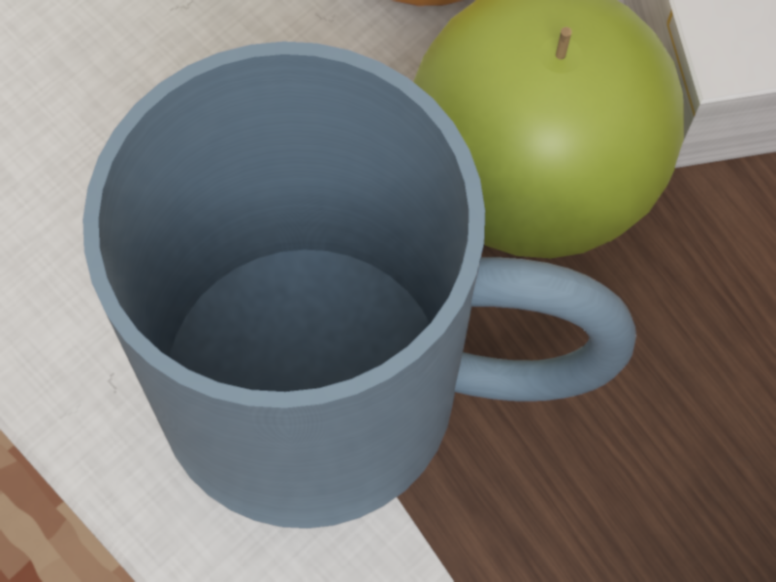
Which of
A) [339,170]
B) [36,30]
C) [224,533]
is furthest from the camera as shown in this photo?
[36,30]

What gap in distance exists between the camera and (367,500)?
34.2 centimetres

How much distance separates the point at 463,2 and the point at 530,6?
0.07 m

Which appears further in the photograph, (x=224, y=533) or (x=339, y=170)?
(x=224, y=533)

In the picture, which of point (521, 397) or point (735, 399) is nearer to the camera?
point (521, 397)

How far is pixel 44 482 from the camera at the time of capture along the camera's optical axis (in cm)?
108.3

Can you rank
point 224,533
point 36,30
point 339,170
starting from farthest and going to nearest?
point 36,30
point 224,533
point 339,170

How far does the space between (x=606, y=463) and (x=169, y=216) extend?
0.13 meters

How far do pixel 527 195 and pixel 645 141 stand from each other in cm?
3.1

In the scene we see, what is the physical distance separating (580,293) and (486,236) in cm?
7.1

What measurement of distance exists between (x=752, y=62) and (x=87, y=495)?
7.90 inches

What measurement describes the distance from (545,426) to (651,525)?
1.42 inches

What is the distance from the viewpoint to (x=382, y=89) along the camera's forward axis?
0.945 ft

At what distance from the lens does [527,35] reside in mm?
335

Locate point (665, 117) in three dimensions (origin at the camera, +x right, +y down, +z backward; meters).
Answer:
(0.066, -0.041, -0.340)

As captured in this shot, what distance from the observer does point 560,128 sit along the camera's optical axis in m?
0.33

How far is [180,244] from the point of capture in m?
0.34

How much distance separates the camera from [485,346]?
14.70 inches

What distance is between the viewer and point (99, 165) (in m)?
0.28

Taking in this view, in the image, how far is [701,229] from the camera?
0.39m

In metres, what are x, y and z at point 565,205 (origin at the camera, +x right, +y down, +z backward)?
(0.042, -0.020, -0.336)

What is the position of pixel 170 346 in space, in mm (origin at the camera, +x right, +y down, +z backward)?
(-56, 14, -365)
